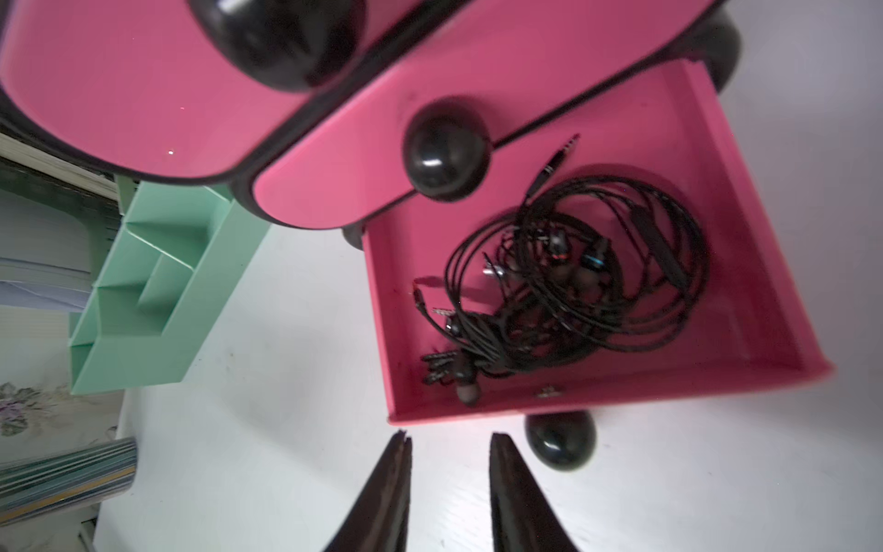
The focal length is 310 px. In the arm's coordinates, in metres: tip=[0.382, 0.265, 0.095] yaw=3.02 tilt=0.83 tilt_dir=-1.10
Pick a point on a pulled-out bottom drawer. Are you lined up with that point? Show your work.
Pulled-out bottom drawer: pixel (670, 389)
Going straight down, the gripper lands at: (497, 421)
Offset right in the picture ≈ 0.062 m
Offset up in the picture ≈ 0.016 m
Picture right, in the arm's axes = (cos(yaw), sin(yaw)) = (cos(3.02), sin(3.02)) = (-0.993, 0.121)
Picture up, in the arm's axes = (-sin(yaw), cos(yaw)) = (-0.121, -0.993)
Move = offset right × picture right + offset up × picture up = 0.062 × (-0.993, 0.121) + 0.016 × (-0.121, -0.993) = (-0.064, -0.008) m
Target = tip + move = (0.382, 0.265) + (-0.064, -0.008) = (0.318, 0.257) m
Length of the move = √((-0.064)² + (-0.008)²) = 0.064 m
Lined up (within 0.02 m)? 0.064 ≥ 0.02, so no
